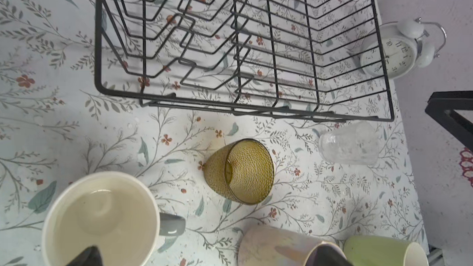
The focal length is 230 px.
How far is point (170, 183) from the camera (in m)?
0.291
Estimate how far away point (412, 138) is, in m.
0.639
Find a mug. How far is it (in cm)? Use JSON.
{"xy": [392, 261], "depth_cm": 36.0}
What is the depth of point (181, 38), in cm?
33.2
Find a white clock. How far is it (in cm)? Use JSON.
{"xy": [408, 49], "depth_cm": 48.6}
